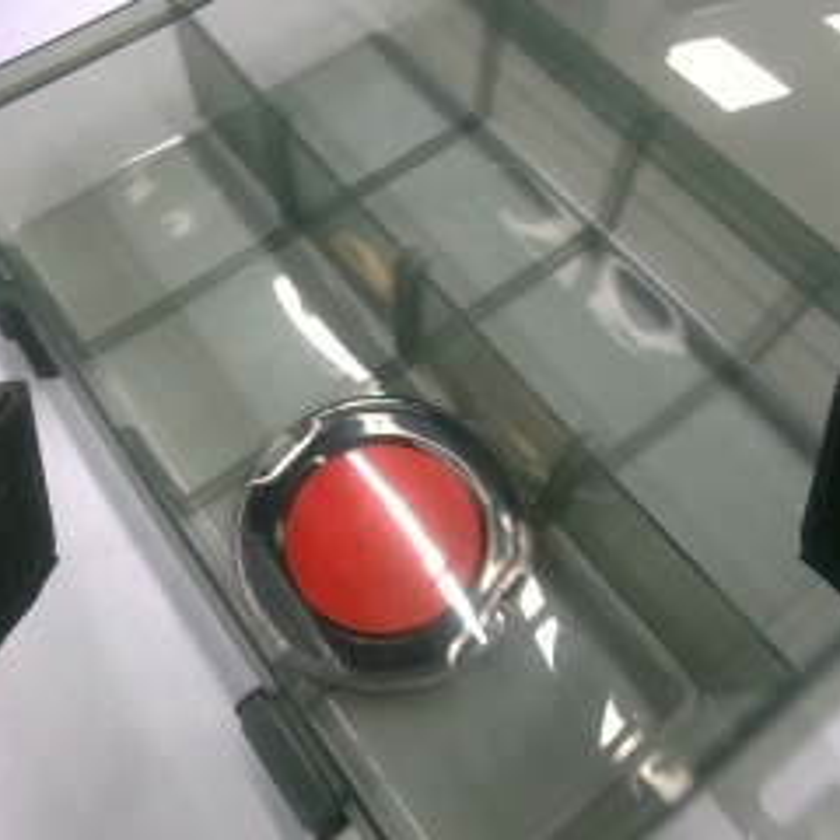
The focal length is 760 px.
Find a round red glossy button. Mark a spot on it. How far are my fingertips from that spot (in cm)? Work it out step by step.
Where the fingertips would meet: pixel (429, 463), depth ≈ 11.2 cm
Round red glossy button: pixel (383, 533), depth ≈ 15.8 cm
Ahead = object depth - fingertip depth = 15.8 - 11.2 = 4.6 cm
Right of the fingertips ≈ -0.6 cm
Down from the fingertips ≈ 1.7 cm
Distance = √(ahead² + right² + down²) = √(4.6² + (-0.6)² + 1.7²) = 4.9 cm
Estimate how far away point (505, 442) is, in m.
0.161
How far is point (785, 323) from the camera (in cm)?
16.5
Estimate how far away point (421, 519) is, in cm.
15.9
